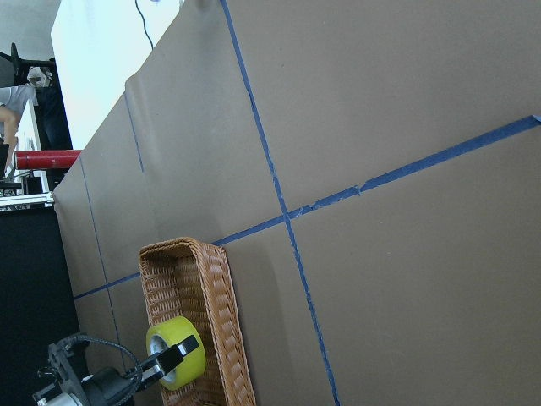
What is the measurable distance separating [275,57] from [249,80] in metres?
0.058

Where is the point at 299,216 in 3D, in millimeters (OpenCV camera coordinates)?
(37, 19, 514)

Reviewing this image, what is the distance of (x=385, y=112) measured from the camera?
405mm

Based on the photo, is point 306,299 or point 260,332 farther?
point 260,332

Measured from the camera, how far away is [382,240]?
423 mm

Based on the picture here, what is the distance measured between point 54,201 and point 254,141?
3.934ft

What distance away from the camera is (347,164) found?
1.465ft

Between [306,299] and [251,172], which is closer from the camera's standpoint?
[306,299]

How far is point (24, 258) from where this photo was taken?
4.575 ft

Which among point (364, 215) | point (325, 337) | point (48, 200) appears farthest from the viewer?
point (48, 200)

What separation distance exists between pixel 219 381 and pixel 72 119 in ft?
4.070

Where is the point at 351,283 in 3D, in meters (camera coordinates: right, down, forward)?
(0.094, 0.097, 0.462)

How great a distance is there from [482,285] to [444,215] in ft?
0.230

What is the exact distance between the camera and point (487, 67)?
1.078ft

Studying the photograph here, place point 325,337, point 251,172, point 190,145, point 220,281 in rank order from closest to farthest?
point 325,337 → point 251,172 → point 220,281 → point 190,145

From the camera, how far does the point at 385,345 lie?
43.6 cm

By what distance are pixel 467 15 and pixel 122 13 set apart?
0.991 meters

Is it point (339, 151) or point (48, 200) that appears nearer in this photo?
point (339, 151)

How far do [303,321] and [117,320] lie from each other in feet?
2.478

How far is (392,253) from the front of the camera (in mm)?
416

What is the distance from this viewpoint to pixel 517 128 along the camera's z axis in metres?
0.316

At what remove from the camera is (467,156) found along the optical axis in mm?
348

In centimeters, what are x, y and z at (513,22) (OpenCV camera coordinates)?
(19.3, -14.3, 31.0)
